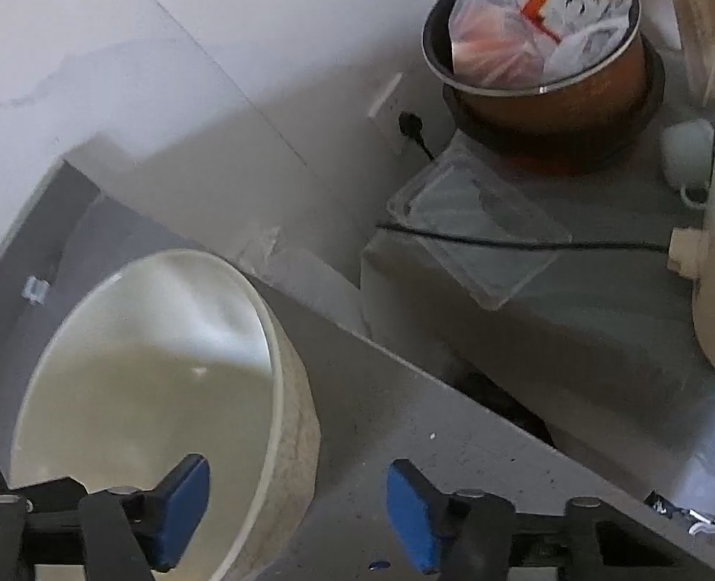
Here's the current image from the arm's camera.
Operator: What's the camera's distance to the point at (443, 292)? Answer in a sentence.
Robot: It's 53 cm away.
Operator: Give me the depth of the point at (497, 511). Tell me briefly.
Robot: 9 cm.
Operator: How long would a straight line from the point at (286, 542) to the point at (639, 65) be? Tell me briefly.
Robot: approx 49 cm
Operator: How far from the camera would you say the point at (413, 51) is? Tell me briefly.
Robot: Somewhere near 67 cm.
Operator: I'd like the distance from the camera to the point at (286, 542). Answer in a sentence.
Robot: It's about 20 cm away.
